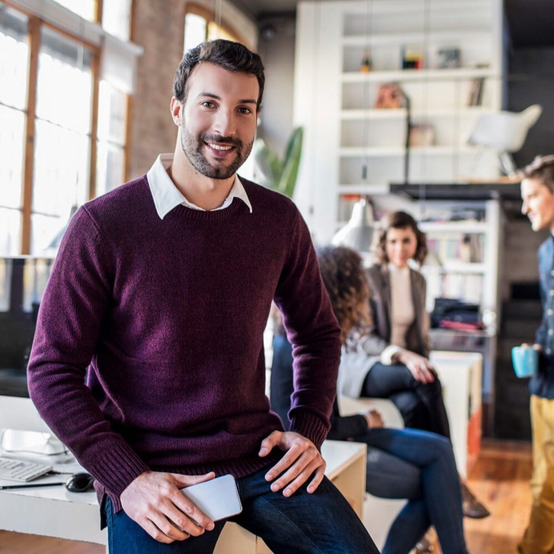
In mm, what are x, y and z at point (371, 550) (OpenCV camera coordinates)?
(167, 485, 1370)

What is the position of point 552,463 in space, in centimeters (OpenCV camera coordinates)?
(112, 76, 316)

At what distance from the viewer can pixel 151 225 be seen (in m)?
1.40

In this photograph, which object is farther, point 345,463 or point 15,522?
point 345,463

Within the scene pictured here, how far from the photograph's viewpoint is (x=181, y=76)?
4.86 feet

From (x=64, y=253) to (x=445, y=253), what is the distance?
6371 mm

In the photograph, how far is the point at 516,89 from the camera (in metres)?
9.17

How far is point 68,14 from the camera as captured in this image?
5746 mm

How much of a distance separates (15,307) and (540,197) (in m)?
2.17

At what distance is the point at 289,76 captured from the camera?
9.12 meters

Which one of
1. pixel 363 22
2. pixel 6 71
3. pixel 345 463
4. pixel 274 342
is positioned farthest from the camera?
pixel 363 22

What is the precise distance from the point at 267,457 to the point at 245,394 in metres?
0.13

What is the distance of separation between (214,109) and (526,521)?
3.31 metres

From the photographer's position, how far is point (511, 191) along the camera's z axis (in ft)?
20.8

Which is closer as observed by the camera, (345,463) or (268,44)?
(345,463)

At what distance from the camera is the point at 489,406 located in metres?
6.54

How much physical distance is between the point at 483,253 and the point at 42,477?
6147mm

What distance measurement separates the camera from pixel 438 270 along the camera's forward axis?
7.48 metres

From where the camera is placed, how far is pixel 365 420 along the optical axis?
251cm

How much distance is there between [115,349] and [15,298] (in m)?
0.77

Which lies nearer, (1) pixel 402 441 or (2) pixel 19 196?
(1) pixel 402 441

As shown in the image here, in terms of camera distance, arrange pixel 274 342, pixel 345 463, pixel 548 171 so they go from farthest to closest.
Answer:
pixel 548 171 > pixel 274 342 > pixel 345 463

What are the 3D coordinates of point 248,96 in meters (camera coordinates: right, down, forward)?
(-0.05, -0.34, 1.45)
